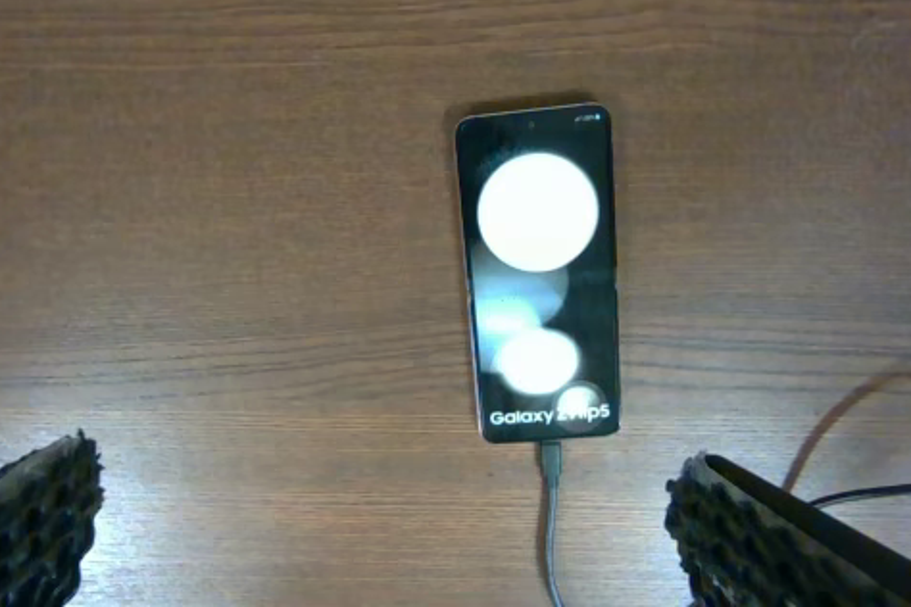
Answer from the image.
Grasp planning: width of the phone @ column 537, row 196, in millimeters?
72 millimeters

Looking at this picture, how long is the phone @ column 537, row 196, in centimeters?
16.3 centimeters

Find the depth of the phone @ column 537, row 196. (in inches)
11.5 inches

